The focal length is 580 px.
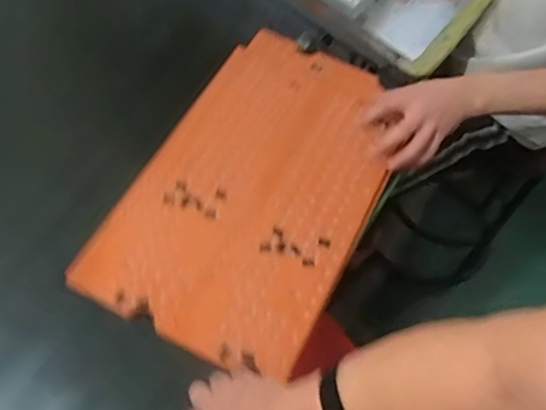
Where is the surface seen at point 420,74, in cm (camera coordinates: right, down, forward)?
(22.5, -19.8, 88.8)

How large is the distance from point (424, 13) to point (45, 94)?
2.573 feet

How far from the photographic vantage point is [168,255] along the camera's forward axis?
683 mm

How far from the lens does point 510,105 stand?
782 millimetres

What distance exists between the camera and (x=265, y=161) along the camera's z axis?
765mm

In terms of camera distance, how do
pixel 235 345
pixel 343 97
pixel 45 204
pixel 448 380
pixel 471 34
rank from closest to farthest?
pixel 448 380, pixel 235 345, pixel 343 97, pixel 471 34, pixel 45 204

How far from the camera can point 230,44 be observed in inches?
43.50

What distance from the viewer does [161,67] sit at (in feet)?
3.98

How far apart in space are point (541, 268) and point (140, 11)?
1125mm

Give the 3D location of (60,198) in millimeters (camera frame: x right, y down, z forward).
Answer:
(-470, -14, 1252)

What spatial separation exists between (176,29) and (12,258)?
1.942 feet

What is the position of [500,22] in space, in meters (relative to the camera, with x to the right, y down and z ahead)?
(0.357, -0.287, 0.924)

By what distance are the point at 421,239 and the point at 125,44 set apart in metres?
0.82

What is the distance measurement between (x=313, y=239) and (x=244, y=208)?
95 mm

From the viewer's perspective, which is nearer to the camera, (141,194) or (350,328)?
(141,194)

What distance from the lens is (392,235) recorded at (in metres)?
1.41

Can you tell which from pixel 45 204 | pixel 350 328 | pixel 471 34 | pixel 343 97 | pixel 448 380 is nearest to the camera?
pixel 448 380

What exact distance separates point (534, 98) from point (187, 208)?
48.3 cm

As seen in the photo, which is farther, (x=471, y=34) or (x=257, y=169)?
(x=471, y=34)

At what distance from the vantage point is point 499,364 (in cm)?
36.2

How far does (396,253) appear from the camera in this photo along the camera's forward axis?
143.6 centimetres

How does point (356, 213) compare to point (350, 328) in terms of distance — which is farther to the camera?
point (350, 328)

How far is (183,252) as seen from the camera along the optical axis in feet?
2.25
